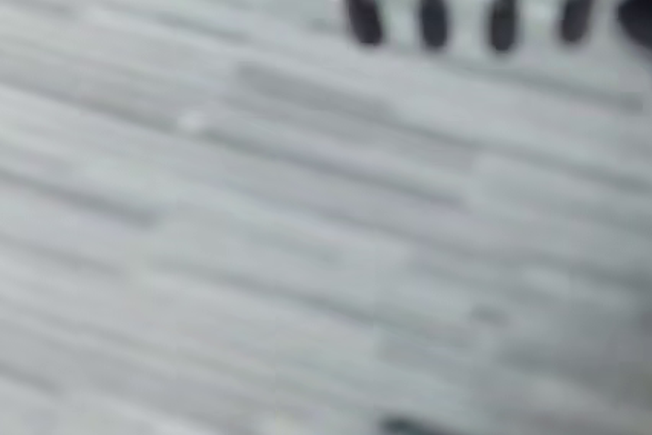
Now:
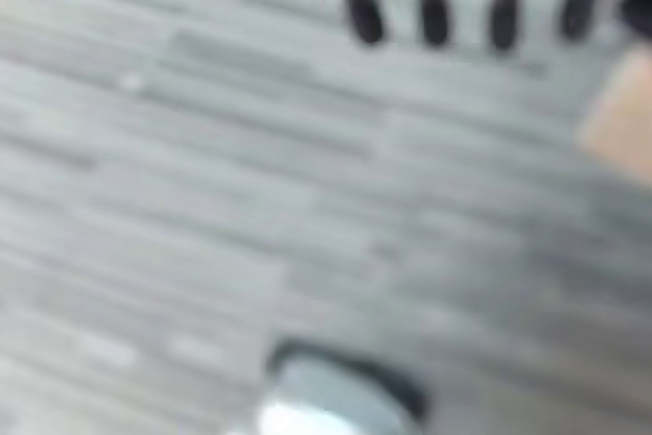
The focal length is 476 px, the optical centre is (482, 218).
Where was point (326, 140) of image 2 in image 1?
[416, 191]
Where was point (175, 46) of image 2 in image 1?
[239, 80]
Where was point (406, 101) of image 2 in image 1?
[500, 148]
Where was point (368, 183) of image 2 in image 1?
[465, 240]
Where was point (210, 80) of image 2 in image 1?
[282, 121]
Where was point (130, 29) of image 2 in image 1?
[187, 61]
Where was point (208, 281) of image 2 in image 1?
[297, 348]
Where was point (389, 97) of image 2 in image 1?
[481, 142]
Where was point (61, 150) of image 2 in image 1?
[122, 201]
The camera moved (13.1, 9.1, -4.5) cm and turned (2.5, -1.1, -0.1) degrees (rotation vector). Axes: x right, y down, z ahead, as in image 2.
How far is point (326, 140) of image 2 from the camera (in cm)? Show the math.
In image 1: (416, 191)
Lens distortion: small
With the camera's turn undone = (416, 191) rotated by (-2.5, 1.1, 0.1) degrees = (425, 212)
Disparity in x = 425 - 326 = 99 px
Pixels from centre = 425 - 482 = -57 px
Depth = (focal length · move right - pixels from centre · move ahead) / disparity = (476 · 13.1 - (-57) · (-4.5)) / 99 = (6235.6 - 256.5) / 99 = 5979.1 / 99 = 60.4 cm
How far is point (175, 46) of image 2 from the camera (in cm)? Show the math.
In image 1: (239, 80)
Lens distortion: small
With the camera's turn undone = (239, 80) rotated by (-2.5, 1.1, 0.1) degrees = (253, 103)
Disparity in x = 253 - 175 = 78 px
Pixels from centre = 253 - 482 = -229 px
Depth = (focal length · move right - pixels from centre · move ahead) / disparity = (476 · 13.1 - (-229) · (-4.5)) / 78 = (6235.6 - 1030.5) / 78 = 5205.1 / 78 = 66.7 cm
